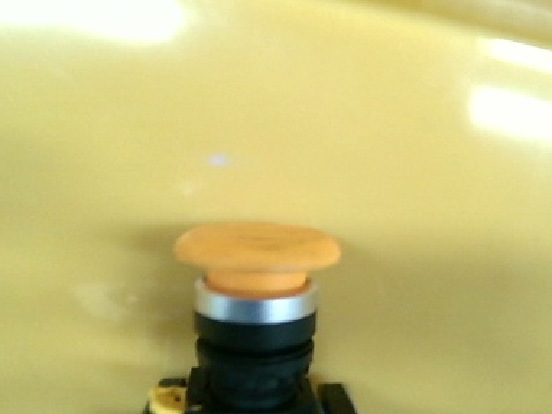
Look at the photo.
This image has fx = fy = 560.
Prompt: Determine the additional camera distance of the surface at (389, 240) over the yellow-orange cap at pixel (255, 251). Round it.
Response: The surface at (389, 240) is 0.02m farther back.

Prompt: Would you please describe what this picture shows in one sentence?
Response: The picture shows an orange mushroom-shaped button with a silver ring and a black base, in front of a glossy yellow surface.

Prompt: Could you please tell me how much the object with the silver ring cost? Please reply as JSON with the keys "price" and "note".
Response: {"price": null, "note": "Sorry, the price can't be told from the photo."}

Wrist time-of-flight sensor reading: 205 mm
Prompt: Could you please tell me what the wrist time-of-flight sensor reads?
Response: It reads 205 mm.

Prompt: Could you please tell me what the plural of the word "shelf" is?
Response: The plural of "shelf" is "shelves".

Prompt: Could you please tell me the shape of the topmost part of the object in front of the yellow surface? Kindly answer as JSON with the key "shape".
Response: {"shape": "wide, rounded mushroom-like disc"}

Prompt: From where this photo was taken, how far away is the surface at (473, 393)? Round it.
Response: About 0.16m from the camera.

